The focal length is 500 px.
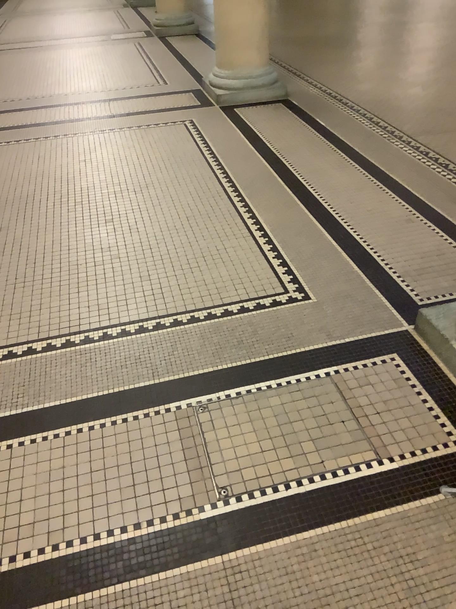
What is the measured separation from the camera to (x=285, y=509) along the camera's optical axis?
1.53 m

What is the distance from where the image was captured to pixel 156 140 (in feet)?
13.9

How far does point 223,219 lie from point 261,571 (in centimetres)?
208

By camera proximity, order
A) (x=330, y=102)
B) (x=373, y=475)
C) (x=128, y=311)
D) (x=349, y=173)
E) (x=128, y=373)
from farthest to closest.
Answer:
1. (x=330, y=102)
2. (x=349, y=173)
3. (x=128, y=311)
4. (x=128, y=373)
5. (x=373, y=475)

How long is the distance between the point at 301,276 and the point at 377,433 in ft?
3.25

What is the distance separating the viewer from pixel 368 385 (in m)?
1.92

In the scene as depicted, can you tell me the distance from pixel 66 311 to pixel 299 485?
137 cm

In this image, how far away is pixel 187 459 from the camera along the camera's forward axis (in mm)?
1691

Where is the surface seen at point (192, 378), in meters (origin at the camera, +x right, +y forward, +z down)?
(-0.14, 2.00, 0.32)

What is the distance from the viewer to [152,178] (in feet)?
11.8

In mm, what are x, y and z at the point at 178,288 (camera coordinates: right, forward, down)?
(-244, 2508, -50)

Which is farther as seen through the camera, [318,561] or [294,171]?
[294,171]

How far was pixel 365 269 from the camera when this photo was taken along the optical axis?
2566mm

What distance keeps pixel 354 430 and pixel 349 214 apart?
1.64m

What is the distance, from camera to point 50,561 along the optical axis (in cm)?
142

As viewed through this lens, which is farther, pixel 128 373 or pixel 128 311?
pixel 128 311

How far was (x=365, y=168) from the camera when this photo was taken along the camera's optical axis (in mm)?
3590

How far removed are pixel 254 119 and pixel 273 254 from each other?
237cm

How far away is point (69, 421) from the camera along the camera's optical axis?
6.00 feet

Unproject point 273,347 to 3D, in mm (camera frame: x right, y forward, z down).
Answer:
(194, 2117, 207)

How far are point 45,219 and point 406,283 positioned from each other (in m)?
2.19

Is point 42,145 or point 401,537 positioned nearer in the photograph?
point 401,537

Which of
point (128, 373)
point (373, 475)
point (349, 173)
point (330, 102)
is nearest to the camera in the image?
point (373, 475)
